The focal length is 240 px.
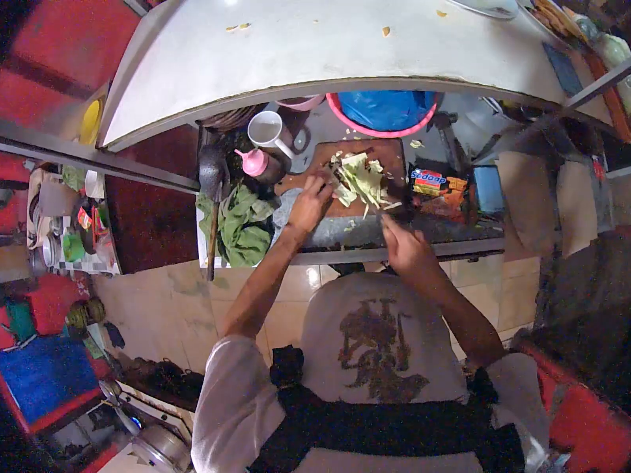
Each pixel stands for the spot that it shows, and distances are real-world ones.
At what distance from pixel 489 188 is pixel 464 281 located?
946 mm

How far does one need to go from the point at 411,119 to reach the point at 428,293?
0.344 m

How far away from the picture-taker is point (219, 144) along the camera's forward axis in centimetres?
56.3

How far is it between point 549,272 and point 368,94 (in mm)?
1856

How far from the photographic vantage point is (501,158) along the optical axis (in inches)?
18.40

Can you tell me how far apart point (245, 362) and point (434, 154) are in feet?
1.886

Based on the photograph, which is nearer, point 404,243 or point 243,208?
point 404,243

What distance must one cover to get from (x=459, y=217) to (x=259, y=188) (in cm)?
45.9

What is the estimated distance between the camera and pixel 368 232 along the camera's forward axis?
1.798 ft

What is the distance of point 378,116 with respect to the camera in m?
0.432

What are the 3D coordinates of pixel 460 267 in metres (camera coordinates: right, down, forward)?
(0.834, 0.184, 1.220)

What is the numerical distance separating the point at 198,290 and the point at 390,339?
160.2cm

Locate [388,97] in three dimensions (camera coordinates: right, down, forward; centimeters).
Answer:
(14.0, -27.4, 40.8)

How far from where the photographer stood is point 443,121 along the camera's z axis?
50.3cm

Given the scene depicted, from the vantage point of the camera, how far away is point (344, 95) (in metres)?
0.439

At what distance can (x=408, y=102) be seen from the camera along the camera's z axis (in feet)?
1.351

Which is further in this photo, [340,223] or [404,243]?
[340,223]

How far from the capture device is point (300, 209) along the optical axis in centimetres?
49.3

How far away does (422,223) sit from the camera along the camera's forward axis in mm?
500

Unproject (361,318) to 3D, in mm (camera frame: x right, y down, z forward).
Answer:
(77, 140, 391)
